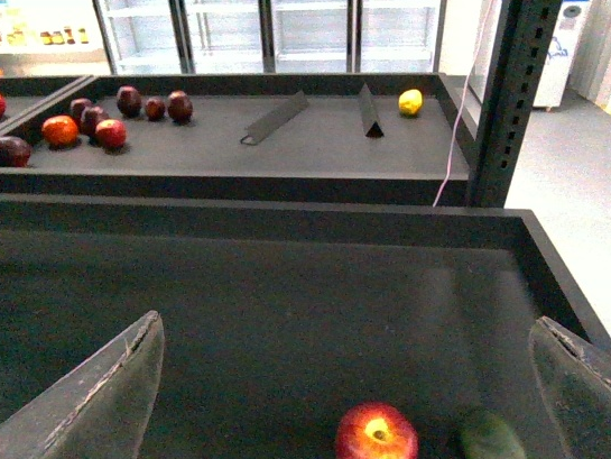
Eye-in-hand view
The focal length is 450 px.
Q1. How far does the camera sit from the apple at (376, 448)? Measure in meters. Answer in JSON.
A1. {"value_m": 0.417}

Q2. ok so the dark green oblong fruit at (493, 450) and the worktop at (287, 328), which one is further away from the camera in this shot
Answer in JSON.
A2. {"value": "worktop"}

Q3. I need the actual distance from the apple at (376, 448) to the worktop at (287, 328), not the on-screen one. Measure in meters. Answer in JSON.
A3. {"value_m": 0.247}

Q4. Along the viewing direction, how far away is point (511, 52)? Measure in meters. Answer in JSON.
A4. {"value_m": 0.641}

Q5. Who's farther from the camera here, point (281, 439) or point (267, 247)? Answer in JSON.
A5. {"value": "point (267, 247)"}

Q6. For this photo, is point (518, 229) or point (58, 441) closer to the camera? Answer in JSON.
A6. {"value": "point (58, 441)"}

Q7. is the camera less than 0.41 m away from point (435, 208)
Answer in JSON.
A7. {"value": false}

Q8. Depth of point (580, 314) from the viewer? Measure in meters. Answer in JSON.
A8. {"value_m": 0.559}

